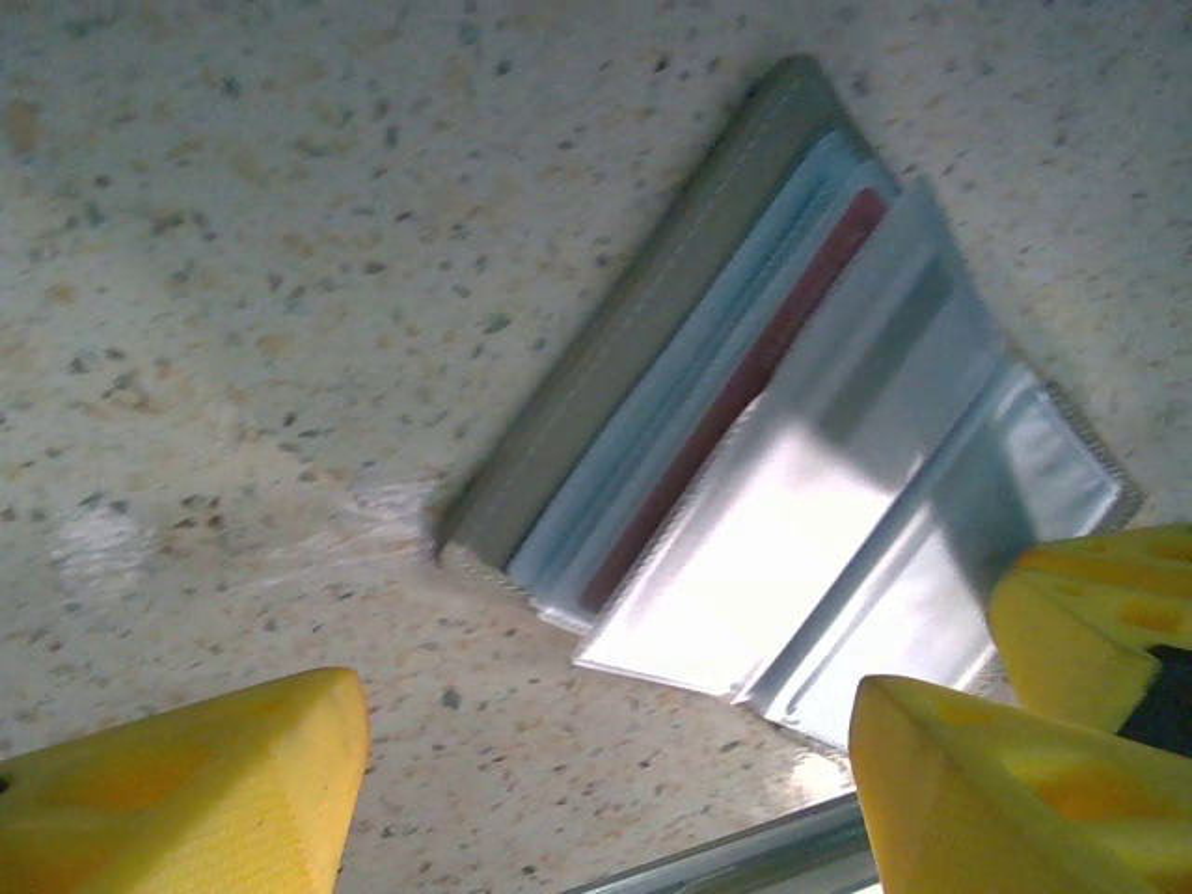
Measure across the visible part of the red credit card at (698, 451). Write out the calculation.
True size ≈ 9.0 cm
Endpoints: (589, 610), (877, 194)
Size in the image = √((877 − 589)² + (610 − 194)²) = 506 px
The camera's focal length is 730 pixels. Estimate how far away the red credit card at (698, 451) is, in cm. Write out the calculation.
Distance = focal length × true size ÷ size in the image = 730 × 9.0 ÷ 506 = 13.0 cm
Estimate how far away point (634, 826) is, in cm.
17.1
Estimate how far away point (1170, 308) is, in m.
0.18
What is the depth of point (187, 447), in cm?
10.7
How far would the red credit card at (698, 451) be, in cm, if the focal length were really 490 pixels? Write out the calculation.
Distance = focal length × true size ÷ size in the image = 490 × 9.0 ÷ 506 = 8.7 cm
